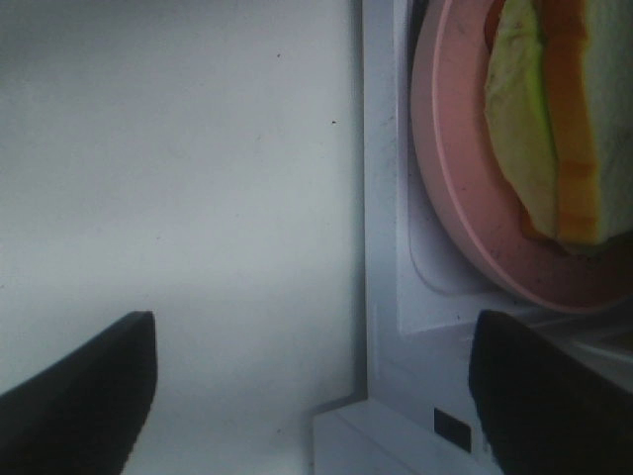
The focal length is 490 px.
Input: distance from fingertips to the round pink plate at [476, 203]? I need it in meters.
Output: 0.170
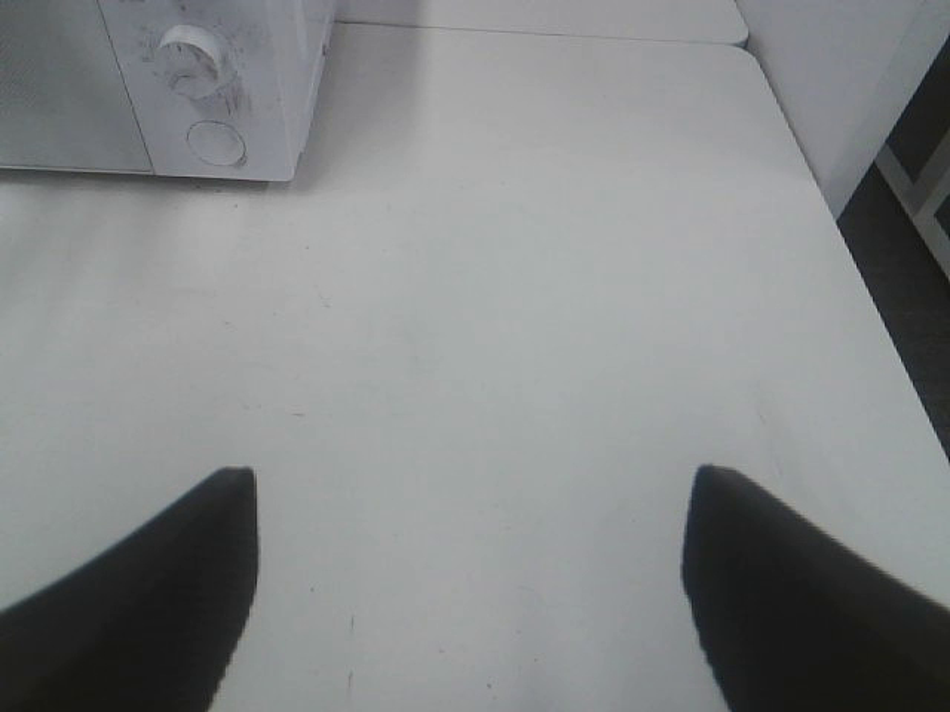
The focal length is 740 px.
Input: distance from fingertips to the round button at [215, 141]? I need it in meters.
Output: 0.426
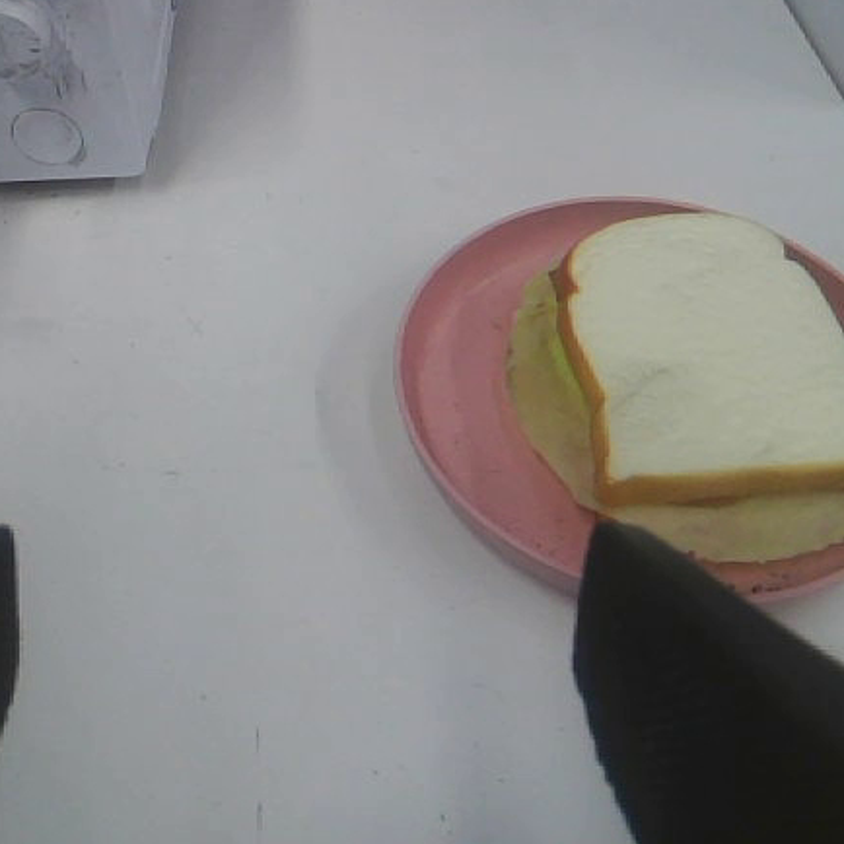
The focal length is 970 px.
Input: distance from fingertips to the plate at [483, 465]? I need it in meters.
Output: 0.295
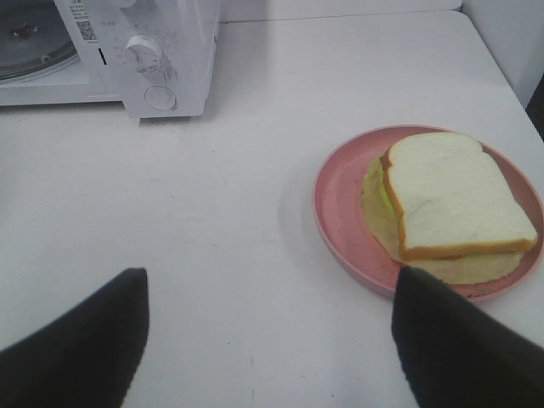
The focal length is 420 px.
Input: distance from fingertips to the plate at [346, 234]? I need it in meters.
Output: 0.300
